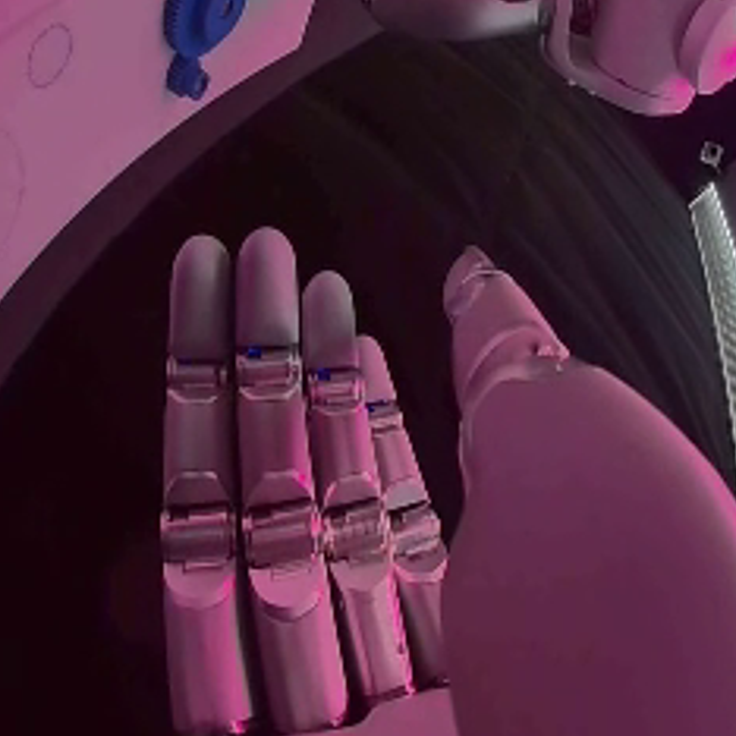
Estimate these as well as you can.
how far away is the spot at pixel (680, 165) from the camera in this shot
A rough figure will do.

about 236 centimeters

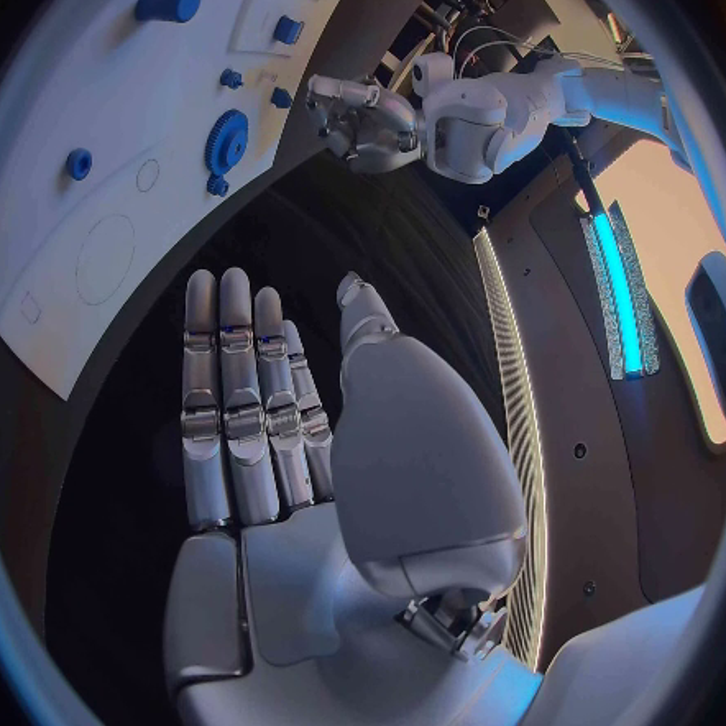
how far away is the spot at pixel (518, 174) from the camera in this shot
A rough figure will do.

about 197 centimeters

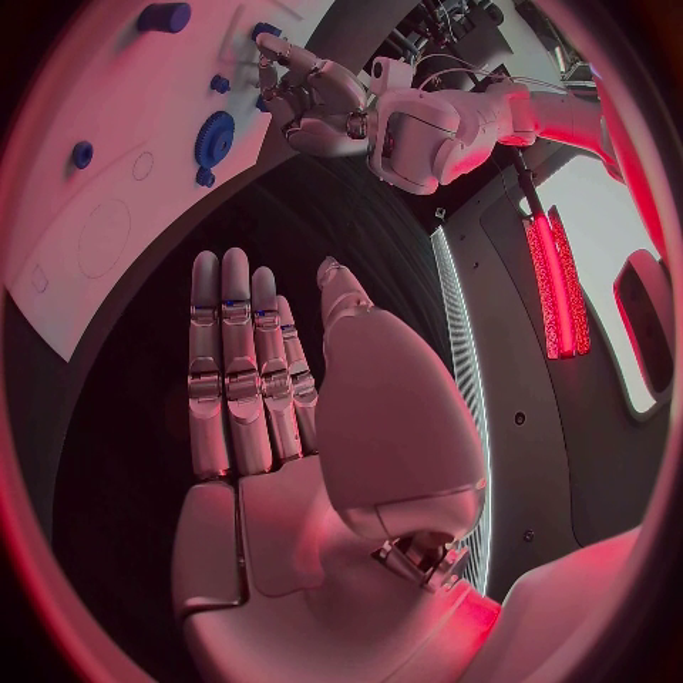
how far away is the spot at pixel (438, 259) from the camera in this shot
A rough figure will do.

about 240 centimeters

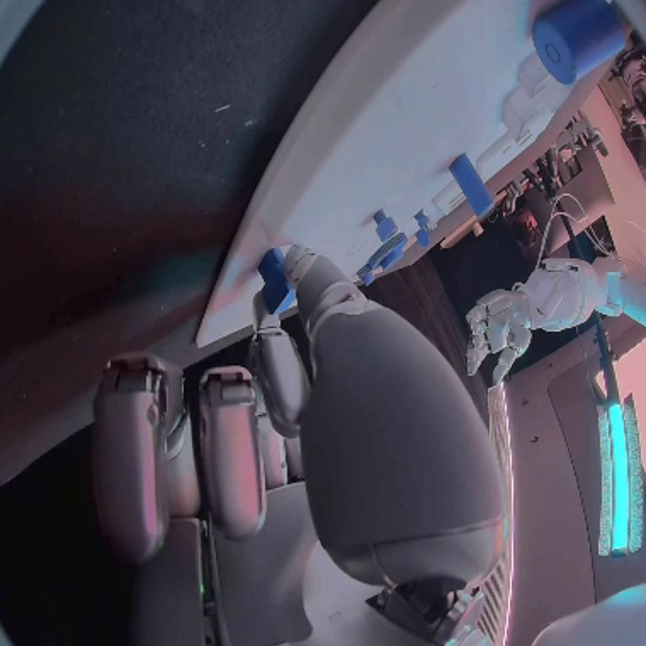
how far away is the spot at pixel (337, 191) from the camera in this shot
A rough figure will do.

about 10 centimeters

